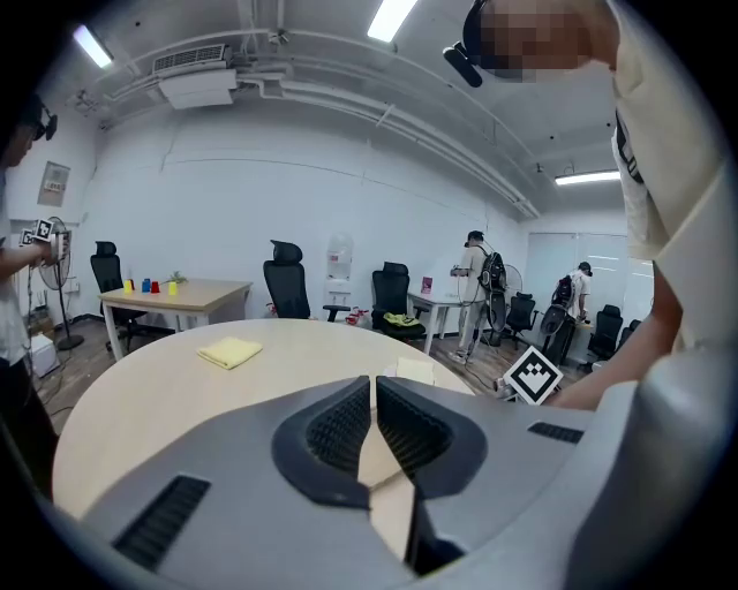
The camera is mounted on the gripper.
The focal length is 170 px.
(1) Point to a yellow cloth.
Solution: [231, 352]
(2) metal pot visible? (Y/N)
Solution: N.
